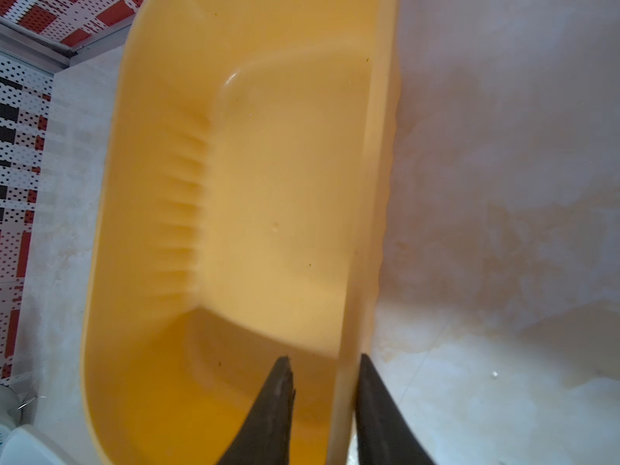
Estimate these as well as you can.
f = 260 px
Q1. How far does the yellow storage box @ (266, 181) sit from the spot at pixel (157, 418)? Round it.
A1. 15 centimetres.

Q2. distance from camera to the yellow storage box @ (266, 181)? Round it.
A2. 18 centimetres.

Q3. Compare the spot at pixel (223, 141) with the spot at pixel (157, 418): which one is closer to the camera?
A3. The spot at pixel (157, 418).

Q4. Say whether the spot at pixel (511, 63) sits closer to the lens than the spot at pixel (149, 110) does.
A4. Yes.

Q5. What is the distance between the camera and the spot at pixel (169, 408)? Round it.
A5. 17 centimetres.

Q6. The spot at pixel (187, 341) is how far from the camera? Round it.
A6. 20 centimetres.

